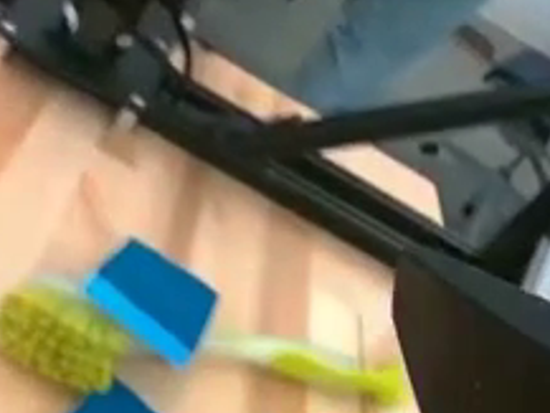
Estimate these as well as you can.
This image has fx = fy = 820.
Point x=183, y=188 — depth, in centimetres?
58.3 cm.
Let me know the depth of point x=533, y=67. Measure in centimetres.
283.5 cm.
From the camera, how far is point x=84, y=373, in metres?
0.393 m.
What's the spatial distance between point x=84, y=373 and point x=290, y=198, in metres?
0.283 m.
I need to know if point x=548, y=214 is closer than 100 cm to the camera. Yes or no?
Yes.
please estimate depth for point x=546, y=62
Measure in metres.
2.904 m.
